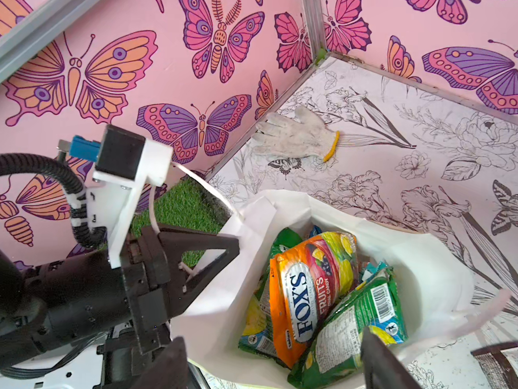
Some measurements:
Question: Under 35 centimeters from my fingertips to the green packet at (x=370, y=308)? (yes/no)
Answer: yes

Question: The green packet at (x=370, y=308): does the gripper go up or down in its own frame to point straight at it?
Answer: down

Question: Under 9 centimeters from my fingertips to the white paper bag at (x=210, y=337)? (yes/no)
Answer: no

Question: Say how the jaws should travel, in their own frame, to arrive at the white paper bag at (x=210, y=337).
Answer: left 6.0 centimeters, down 14.9 centimeters, forward 12.0 centimeters

